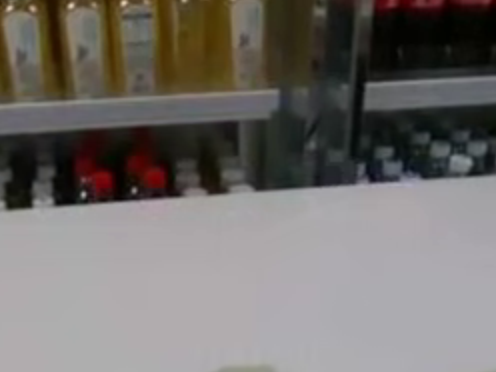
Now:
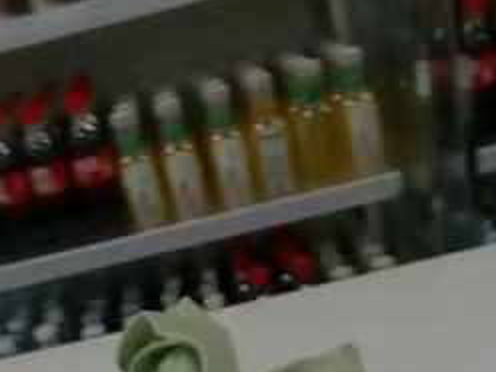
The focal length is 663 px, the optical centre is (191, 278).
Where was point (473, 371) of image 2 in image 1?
[314, 371]
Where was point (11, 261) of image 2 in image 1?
out of view
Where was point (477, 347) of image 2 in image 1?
[326, 333]
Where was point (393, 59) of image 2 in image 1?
out of view
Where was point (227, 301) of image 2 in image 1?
[60, 206]
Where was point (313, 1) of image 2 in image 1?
out of view
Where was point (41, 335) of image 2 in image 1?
out of view
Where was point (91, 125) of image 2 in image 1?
out of view
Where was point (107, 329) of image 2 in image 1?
out of view
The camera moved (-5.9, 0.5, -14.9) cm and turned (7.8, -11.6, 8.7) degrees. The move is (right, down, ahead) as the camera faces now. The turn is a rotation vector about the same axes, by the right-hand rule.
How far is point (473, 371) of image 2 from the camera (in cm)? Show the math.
Same point in image 1: (314, 371)
Lens distortion: small
Corrected for the turn = (314, 371) rotated by (-7.8, 11.6, -8.7) degrees = (487, 442)
Shift in y = 442 - 371 = 71 px
Pixels from centre = 442 - 278 = 164 px
Depth = (focal length * move down - pixels from centre * move ahead) / shift = (663 * 0.5 - 164 * (-14.9)) / 71 = (331.5 - (-2443.6)) / 71 = 2775.1 / 71 = 39.1 cm
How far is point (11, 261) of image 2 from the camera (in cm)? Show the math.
Same point in image 1: out of view, so can't triangulate
Estimated depth ~ 108.4 cm
